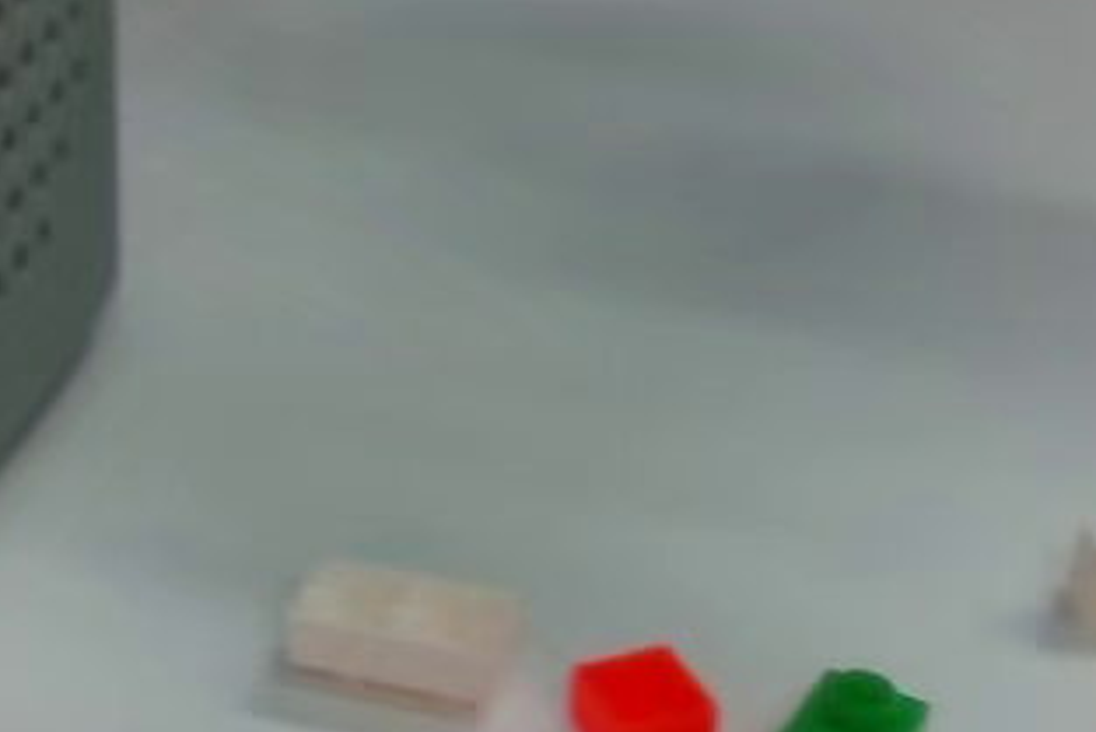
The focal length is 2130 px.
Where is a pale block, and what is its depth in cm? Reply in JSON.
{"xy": [376, 628], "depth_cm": 30.9}
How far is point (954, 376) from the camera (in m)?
0.391
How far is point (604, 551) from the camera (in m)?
0.345
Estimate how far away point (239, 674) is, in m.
0.317
